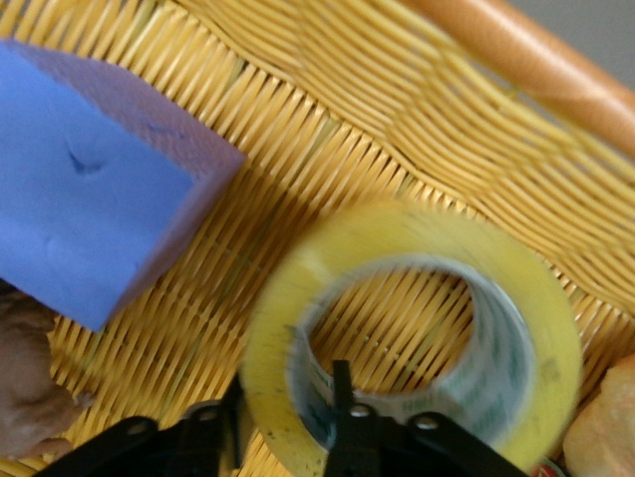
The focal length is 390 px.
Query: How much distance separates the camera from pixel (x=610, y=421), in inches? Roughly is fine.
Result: Approximately 6 in.
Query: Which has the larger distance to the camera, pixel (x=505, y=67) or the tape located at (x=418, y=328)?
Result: The tape located at (x=418, y=328) is further away.
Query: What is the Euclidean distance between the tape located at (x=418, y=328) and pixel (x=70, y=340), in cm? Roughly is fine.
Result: That's roughly 16 cm.
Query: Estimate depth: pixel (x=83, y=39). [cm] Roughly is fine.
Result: Looks like 15 cm.
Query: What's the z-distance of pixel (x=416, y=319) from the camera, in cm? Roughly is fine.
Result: Close to 17 cm.
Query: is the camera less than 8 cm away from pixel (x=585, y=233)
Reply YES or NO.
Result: NO
